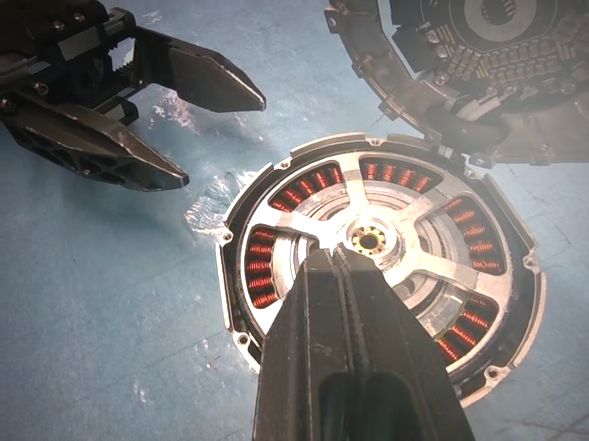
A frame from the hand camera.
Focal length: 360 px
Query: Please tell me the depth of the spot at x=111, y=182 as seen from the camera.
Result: In camera coordinates, the spot at x=111, y=182 has a depth of 148 mm.
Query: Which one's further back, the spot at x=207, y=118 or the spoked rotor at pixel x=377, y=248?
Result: In terms of distance to the camera, between the spot at x=207, y=118 and the spoked rotor at pixel x=377, y=248 the larger belongs to the spot at x=207, y=118.
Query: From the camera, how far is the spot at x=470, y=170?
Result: The distance from the camera to the spot at x=470, y=170 comes out to 121 mm.
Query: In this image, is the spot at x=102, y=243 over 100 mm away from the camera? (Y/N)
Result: Y.
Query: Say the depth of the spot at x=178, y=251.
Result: The photo places the spot at x=178, y=251 at a depth of 156 mm.
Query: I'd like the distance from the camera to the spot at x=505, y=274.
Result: The camera sees the spot at x=505, y=274 at a depth of 104 mm.
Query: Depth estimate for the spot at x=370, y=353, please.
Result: The distance from the camera to the spot at x=370, y=353 comes out to 61 mm.
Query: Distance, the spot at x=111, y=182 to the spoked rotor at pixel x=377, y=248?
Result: A straight line from the spot at x=111, y=182 to the spoked rotor at pixel x=377, y=248 would be 109 mm long.
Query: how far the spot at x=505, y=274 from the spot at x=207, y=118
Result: Measured in 3D, the distance from the spot at x=505, y=274 to the spot at x=207, y=118 is 166 mm.
